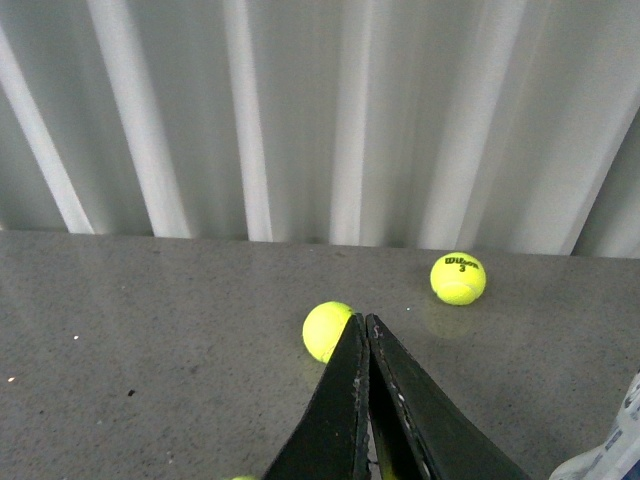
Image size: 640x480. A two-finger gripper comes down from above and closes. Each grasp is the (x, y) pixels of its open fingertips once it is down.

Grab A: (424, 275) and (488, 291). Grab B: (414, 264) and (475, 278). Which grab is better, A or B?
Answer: A

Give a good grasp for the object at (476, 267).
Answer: [[422, 272], [491, 292]]

